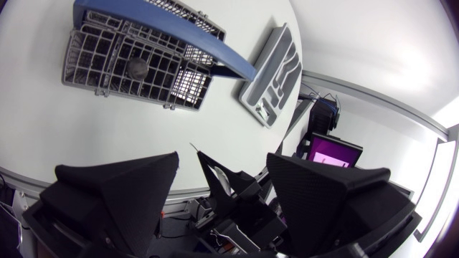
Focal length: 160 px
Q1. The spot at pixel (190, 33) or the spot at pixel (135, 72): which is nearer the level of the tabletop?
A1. spot at pixel (135, 72)

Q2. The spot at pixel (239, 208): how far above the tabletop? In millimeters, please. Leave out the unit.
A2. 251

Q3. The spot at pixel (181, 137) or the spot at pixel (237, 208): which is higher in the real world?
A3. spot at pixel (237, 208)

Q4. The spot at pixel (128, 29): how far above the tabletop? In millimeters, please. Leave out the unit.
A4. 122

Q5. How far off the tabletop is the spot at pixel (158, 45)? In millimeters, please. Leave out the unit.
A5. 120

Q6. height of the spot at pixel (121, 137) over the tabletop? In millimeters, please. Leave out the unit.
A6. 0

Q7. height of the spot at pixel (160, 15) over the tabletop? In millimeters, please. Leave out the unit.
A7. 217

